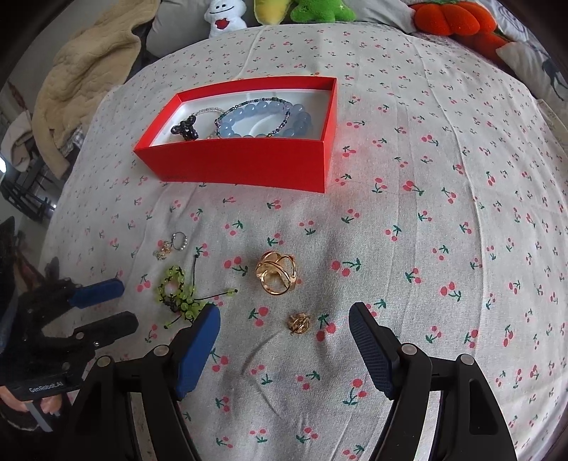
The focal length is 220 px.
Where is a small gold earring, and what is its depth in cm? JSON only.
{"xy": [297, 323], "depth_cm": 13.4}
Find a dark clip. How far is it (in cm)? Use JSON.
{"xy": [185, 129], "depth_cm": 15.8}
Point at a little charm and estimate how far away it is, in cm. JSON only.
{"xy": [162, 249], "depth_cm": 17.4}
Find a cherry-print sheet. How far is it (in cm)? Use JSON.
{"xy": [426, 212], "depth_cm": 14.0}
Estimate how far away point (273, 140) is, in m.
0.12
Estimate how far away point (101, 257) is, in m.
0.18
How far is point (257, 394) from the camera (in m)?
0.11
